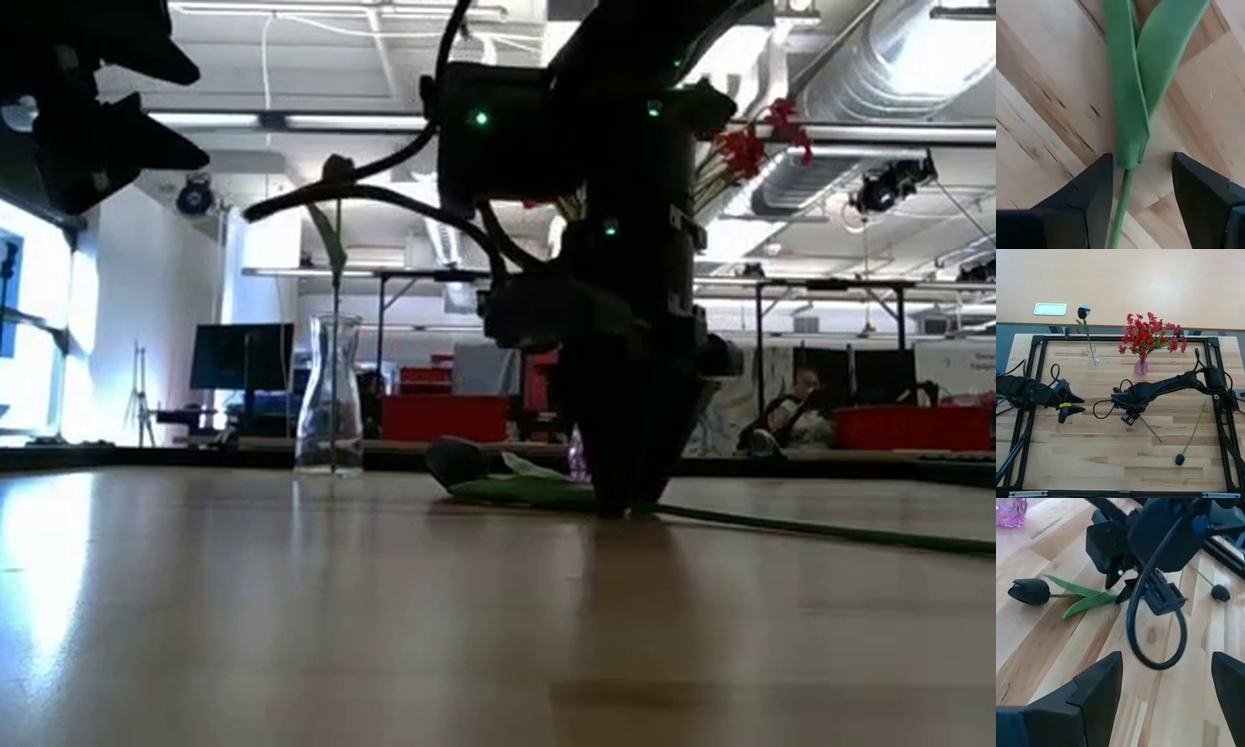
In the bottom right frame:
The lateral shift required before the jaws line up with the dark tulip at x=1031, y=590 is 15.3 centimeters left.
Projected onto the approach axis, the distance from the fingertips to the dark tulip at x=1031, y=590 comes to 16.7 centimeters.
